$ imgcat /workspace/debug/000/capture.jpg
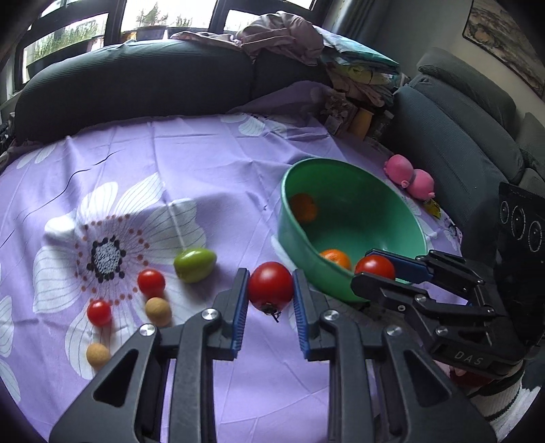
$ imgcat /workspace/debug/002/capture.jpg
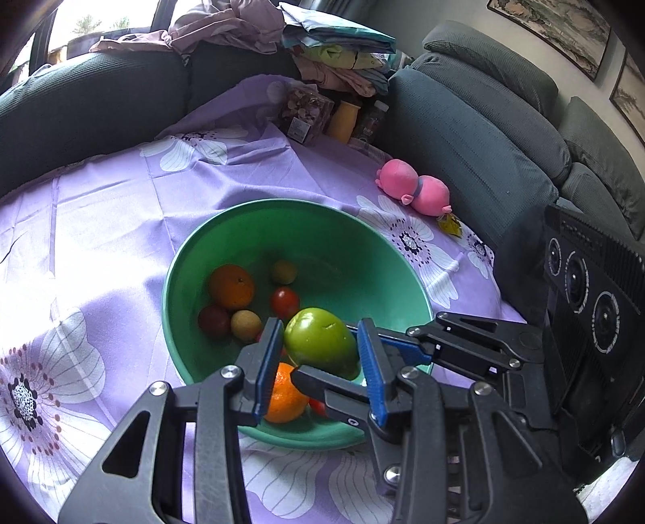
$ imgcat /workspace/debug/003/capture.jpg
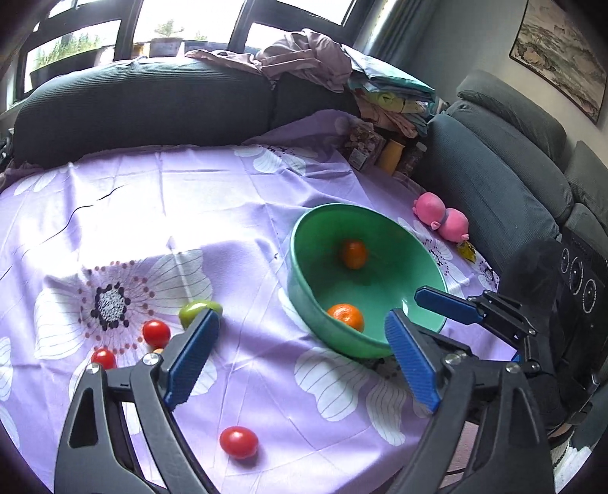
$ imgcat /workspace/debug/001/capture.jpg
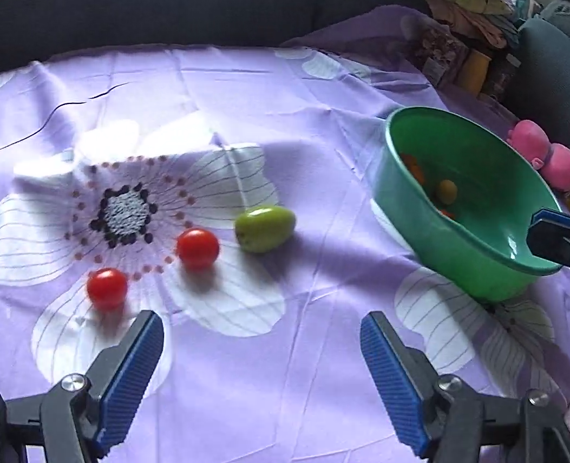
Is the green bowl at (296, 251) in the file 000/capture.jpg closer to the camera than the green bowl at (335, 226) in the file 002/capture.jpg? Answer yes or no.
yes
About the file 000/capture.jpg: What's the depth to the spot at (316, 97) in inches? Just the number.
21.6
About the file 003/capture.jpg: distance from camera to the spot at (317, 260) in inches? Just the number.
12.3
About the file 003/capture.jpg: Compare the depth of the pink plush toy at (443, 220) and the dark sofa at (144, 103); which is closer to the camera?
dark sofa
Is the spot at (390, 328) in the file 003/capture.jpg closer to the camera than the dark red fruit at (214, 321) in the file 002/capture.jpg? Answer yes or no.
yes
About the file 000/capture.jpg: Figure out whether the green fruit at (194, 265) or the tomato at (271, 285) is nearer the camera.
tomato
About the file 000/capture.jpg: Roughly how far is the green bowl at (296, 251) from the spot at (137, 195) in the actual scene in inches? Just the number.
8.0
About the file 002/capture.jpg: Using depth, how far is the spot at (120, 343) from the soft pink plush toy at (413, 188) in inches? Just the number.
21.0
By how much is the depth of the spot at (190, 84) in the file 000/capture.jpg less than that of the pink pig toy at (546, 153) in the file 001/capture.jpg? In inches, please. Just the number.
2.5
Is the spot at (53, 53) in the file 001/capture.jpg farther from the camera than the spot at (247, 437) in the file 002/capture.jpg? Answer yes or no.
yes
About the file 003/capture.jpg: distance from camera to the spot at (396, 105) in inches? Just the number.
22.9
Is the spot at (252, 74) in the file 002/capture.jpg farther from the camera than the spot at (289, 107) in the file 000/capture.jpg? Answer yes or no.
no
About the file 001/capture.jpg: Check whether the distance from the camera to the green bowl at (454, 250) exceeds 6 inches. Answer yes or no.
yes
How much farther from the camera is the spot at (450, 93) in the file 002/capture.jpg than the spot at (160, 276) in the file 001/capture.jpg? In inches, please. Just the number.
14.6
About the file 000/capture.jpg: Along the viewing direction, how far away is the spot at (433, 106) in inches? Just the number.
22.5
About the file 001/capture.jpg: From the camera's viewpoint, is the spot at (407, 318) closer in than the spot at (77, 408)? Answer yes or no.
no
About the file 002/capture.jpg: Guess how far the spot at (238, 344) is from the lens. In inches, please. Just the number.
7.6
